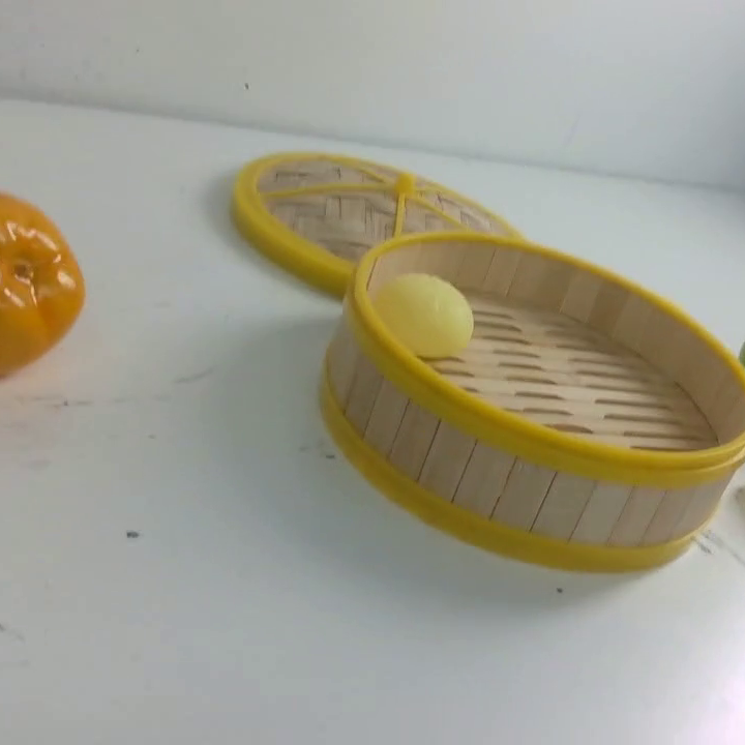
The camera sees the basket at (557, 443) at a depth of 38.5 centimeters.
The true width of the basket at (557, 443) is 19.7 centimeters.
